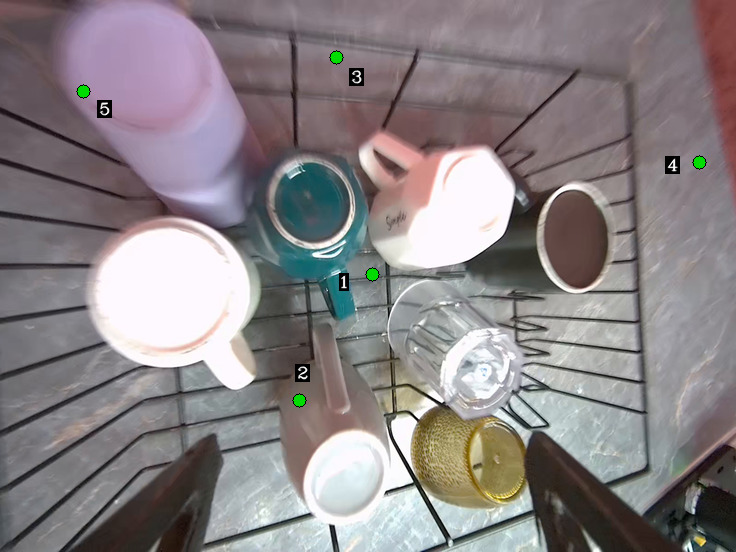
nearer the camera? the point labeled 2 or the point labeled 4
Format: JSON {"estimate": "point labeled 2"}
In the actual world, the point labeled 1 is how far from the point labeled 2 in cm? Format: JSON {"estimate_cm": 14.0}
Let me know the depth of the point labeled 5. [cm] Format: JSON {"estimate_cm": 13.0}
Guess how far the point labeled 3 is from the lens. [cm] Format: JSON {"estimate_cm": 31.2}
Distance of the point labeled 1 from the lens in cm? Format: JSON {"estimate_cm": 32.3}
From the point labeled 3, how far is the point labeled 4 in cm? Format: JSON {"estimate_cm": 55.2}
